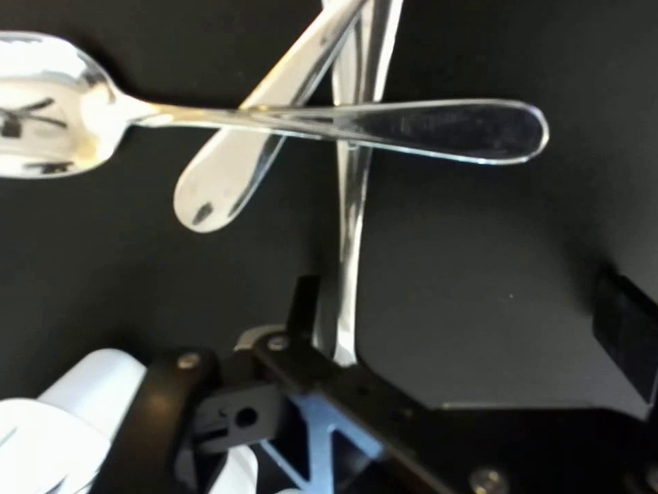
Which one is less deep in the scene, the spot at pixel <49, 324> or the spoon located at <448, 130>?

the spoon located at <448, 130>

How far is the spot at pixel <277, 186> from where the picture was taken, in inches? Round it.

6 in

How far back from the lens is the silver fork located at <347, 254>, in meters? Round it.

0.16 m

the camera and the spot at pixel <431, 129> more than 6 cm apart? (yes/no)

yes

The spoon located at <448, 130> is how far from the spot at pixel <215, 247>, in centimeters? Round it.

8 cm

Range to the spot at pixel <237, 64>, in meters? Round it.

0.14 m

